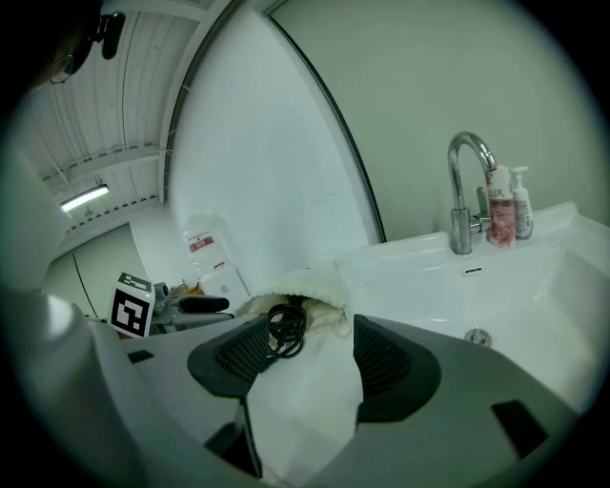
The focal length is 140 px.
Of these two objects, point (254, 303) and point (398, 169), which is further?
point (398, 169)

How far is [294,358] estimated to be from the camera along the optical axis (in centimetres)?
20.8

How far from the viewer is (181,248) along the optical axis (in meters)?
2.852

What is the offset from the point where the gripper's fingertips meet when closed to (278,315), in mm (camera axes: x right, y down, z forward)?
(-48, 89, 160)

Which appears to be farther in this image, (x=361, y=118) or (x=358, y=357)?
(x=361, y=118)

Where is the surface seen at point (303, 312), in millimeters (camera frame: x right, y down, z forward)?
(-6, 136, 270)

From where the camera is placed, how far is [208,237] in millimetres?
1018

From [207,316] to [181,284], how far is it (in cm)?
393.7

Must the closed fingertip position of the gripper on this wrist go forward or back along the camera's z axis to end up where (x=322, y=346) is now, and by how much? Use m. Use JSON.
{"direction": "forward", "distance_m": 0.116}

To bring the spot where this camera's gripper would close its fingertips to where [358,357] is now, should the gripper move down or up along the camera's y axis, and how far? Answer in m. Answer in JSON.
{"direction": "down", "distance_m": 0.026}

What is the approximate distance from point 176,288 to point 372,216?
4.046 m

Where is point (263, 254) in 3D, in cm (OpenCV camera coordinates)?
(-24.4, 6.4, 79.5)

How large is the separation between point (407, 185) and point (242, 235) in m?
0.890

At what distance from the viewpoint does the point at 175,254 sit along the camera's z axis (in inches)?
108.02

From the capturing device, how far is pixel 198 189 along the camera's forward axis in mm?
1090

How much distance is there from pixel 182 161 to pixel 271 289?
1.968 meters

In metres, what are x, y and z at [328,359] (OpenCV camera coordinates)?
(0.036, 0.190, 0.197)

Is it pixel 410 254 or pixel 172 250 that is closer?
pixel 410 254

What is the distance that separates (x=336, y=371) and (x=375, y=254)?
0.335 meters

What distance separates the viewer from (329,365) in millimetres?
188

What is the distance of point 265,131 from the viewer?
0.508 metres

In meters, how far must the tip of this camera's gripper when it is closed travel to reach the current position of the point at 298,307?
0.183

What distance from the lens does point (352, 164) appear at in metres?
0.475

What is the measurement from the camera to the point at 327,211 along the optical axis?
0.485 m

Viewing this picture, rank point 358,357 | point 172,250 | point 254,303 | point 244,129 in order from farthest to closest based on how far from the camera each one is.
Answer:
point 172,250 → point 244,129 → point 254,303 → point 358,357

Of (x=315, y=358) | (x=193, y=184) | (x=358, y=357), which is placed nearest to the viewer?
(x=358, y=357)

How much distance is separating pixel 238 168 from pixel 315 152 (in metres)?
0.476
